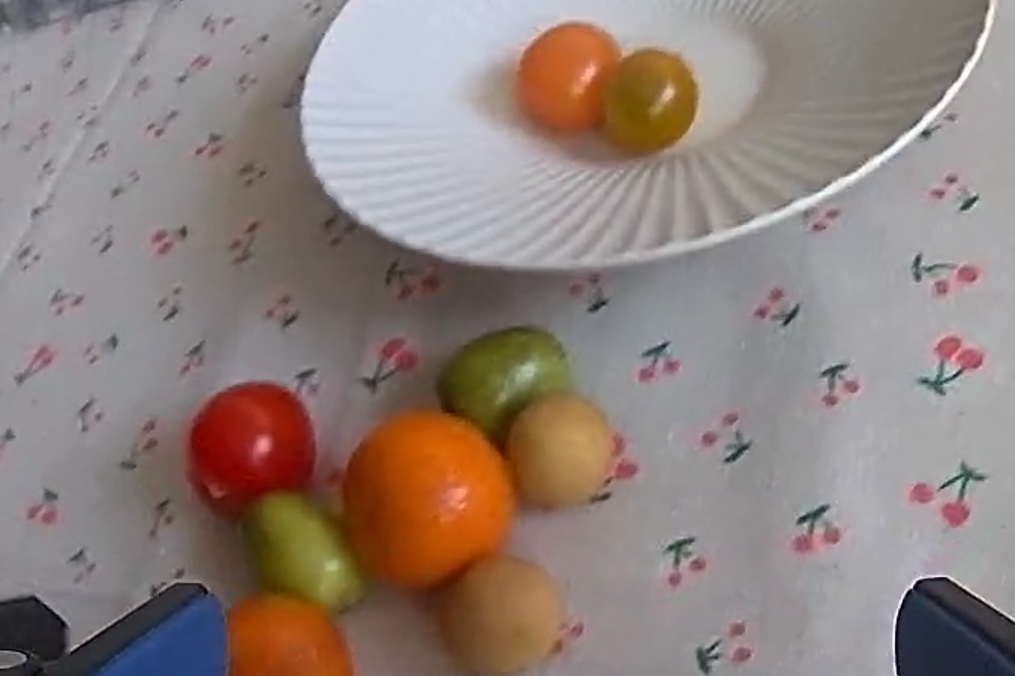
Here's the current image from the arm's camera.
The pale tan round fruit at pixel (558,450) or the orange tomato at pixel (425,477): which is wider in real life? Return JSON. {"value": "orange tomato"}
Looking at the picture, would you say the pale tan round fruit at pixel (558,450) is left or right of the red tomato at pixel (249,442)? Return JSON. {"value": "right"}
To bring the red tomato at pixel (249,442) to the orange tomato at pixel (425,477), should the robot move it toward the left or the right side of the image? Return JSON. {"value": "right"}
